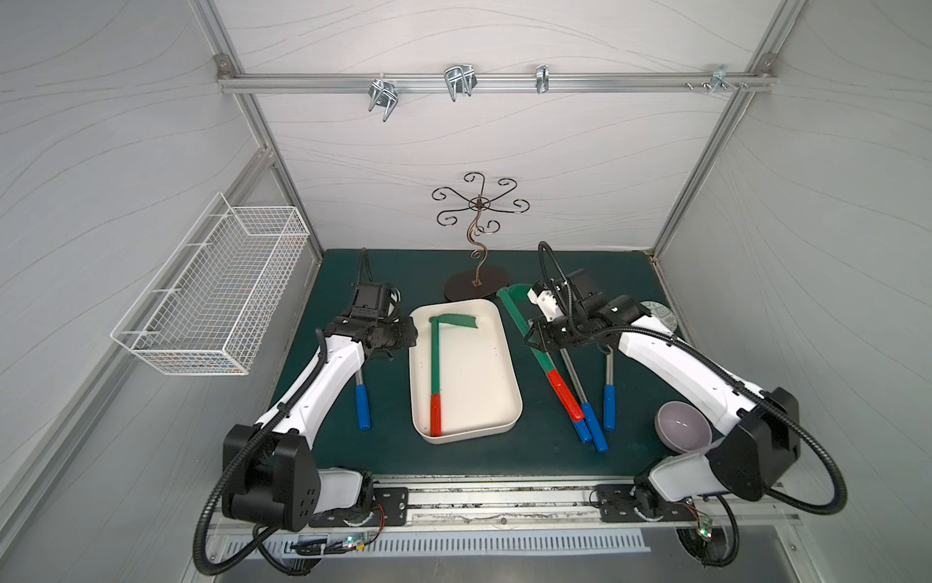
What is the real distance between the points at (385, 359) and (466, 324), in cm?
35.6
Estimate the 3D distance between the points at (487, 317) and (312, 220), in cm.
65.2
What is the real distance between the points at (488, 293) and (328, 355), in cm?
63.1
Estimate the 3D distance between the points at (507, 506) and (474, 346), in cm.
39.5
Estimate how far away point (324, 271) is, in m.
1.213
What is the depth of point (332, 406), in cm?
51.9
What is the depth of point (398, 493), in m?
0.765
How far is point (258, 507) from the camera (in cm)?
42.2
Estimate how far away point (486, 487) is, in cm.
78.6
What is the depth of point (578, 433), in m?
0.842
